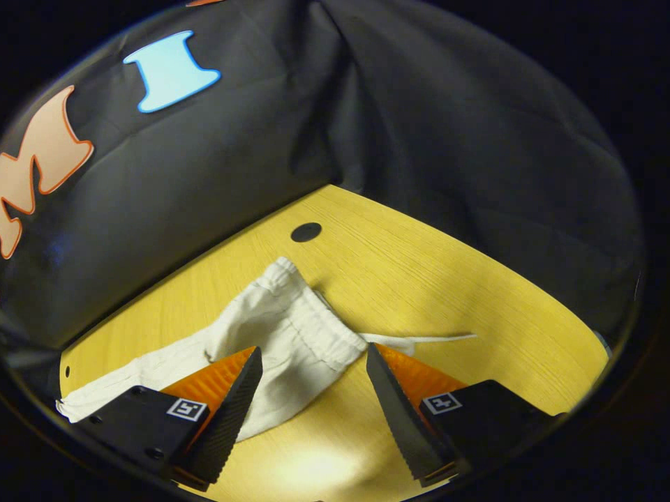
- the yellow wooden table near [456, 293] or the spot at pixel [289, 179] nearer camera: The yellow wooden table near [456, 293].
- the thin drawstring near [428, 339] camera depth: 194 mm.
- sensor-to-gathered waist near [316, 314] distance: 208 mm.
- the spot at pixel [241, 156] or the spot at pixel [291, 178] nearer camera: The spot at pixel [241, 156].
- farther one between the spot at pixel [264, 394] and the spot at pixel [197, 342]: The spot at pixel [197, 342].
- range the gathered waist near [316, 314] to the thin drawstring near [428, 339]: 118 mm.
- the spot at pixel [330, 258] depth value: 319 mm.
- the spot at pixel [483, 316] distance to camera: 194 mm.
